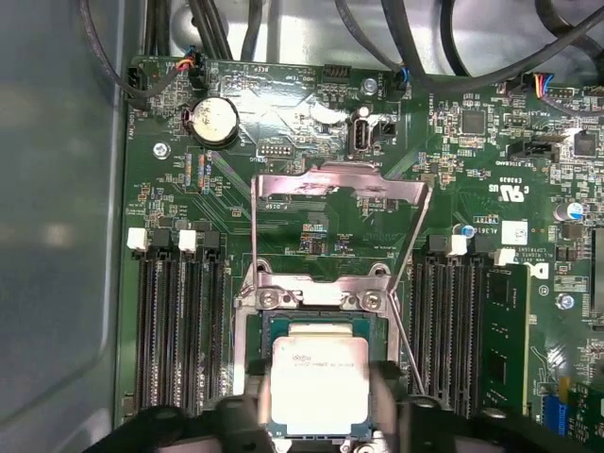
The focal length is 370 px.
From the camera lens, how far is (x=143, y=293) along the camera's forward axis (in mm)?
167

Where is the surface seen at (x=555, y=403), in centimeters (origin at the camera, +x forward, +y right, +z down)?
(17.5, 12.0, 8.2)

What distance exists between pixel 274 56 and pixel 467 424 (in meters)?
0.179

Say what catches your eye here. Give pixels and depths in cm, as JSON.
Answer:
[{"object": "open socket", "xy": [321, 300], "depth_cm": 17.0}, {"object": "motherboard", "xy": [283, 113], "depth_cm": 17.5}]

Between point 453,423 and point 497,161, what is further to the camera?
point 497,161

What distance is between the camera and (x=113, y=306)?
0.165 meters

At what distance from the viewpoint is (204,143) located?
17.1cm

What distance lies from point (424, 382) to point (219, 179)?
0.135 meters

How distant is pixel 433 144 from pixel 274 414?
0.478ft

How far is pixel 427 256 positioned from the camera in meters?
0.172

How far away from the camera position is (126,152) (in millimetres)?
170

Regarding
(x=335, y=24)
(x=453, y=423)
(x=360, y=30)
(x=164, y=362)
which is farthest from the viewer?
(x=335, y=24)

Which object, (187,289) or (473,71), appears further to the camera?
(473,71)

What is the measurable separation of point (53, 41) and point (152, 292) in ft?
0.332

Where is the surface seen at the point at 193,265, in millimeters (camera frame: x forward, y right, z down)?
(167, -48, 15)

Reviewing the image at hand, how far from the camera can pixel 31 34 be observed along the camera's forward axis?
108 millimetres

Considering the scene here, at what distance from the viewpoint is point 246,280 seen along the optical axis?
6.75 inches

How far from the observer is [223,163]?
6.81 inches
